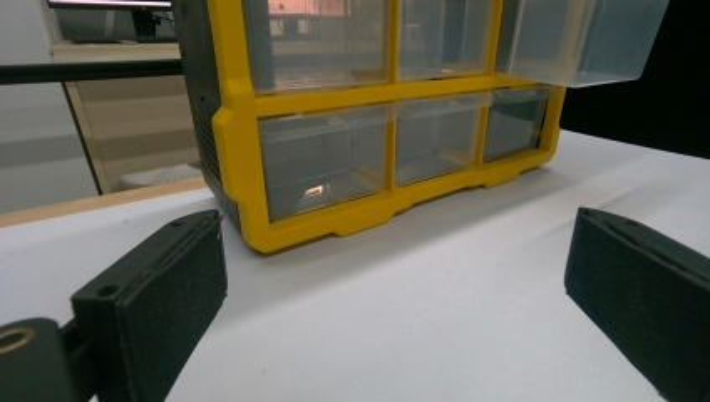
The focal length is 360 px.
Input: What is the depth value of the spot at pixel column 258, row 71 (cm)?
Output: Depth: 23.4 cm.
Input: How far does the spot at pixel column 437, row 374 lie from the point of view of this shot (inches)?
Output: It's 7.4 in away.
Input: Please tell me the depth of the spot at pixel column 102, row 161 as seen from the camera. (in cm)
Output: Somewhere near 117.6 cm.
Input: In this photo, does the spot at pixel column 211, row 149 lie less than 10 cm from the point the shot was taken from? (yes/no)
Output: no
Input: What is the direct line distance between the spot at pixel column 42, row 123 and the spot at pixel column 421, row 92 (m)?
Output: The distance is about 1.317 m.
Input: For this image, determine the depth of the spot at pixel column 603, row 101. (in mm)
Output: Around 884 mm.
